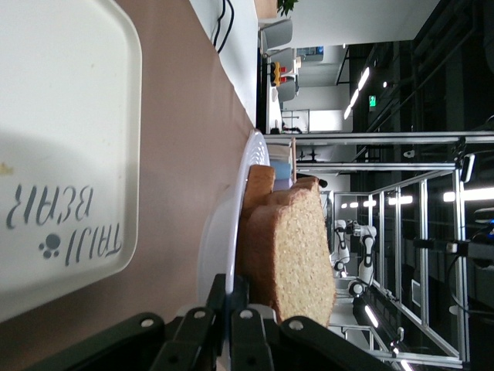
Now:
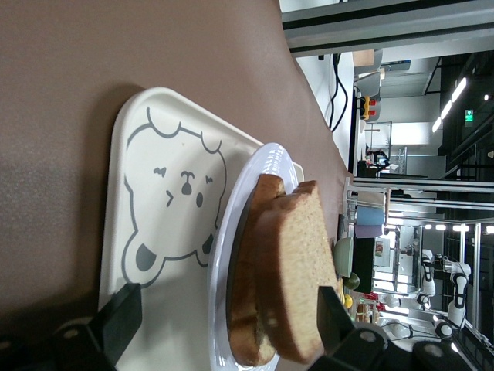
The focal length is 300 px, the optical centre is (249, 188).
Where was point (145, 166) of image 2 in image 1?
out of view
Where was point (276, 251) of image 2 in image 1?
moved
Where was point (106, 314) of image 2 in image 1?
on the gripper
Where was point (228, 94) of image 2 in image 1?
out of view
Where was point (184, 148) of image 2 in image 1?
out of view
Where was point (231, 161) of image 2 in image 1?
out of view
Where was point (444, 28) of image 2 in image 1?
out of view
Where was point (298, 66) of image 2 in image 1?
out of view
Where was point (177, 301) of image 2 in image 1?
out of view
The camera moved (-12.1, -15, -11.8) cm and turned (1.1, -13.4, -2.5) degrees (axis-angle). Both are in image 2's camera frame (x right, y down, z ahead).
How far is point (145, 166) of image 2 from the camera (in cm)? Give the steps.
In image 1: out of view, so can't triangulate
Depth ~ 16.9 cm
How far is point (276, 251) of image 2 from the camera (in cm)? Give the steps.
In image 1: it moved, so can't triangulate
Depth ~ 17.9 cm
